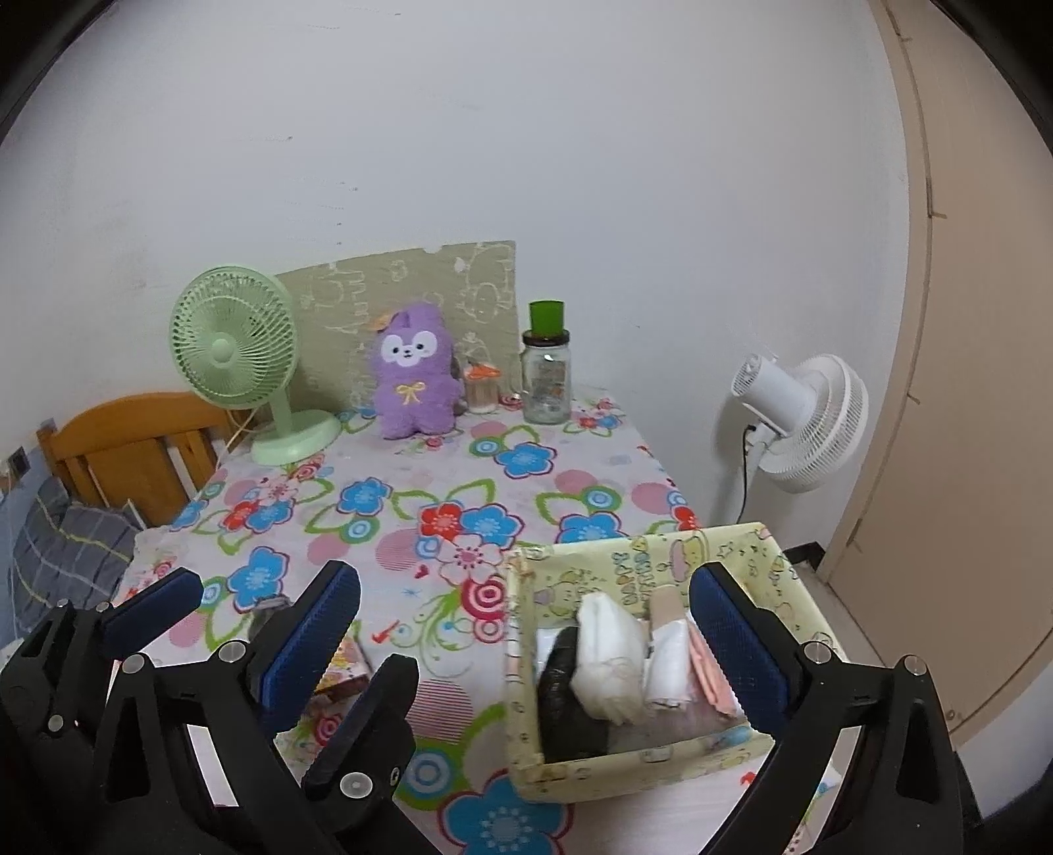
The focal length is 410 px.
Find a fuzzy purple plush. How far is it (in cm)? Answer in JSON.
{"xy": [413, 379], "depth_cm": 60.3}
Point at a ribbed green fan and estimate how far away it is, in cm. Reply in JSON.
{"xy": [241, 356], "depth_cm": 44.1}
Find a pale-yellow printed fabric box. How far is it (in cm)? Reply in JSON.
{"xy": [649, 754], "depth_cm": 14.0}
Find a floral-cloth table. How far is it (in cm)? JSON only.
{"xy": [461, 461], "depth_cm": 55.9}
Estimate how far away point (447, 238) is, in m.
0.61
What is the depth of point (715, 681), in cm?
21.5
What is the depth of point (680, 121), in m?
0.52
